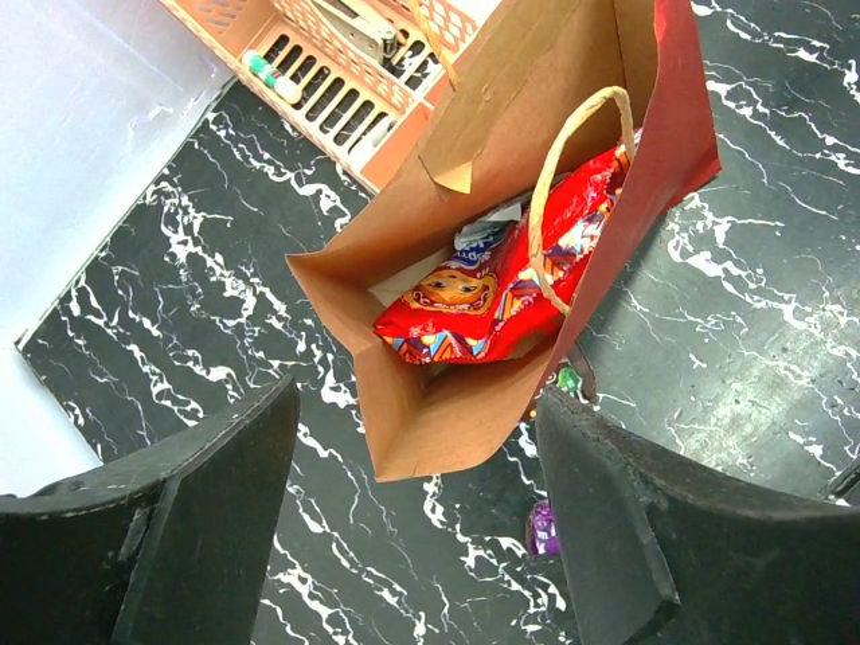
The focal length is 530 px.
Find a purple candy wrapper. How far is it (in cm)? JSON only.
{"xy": [542, 540], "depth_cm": 43.6}
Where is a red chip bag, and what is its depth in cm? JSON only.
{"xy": [481, 303], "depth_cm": 33.6}
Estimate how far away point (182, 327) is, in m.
0.588
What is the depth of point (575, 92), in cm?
32.8
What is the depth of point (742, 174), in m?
0.450
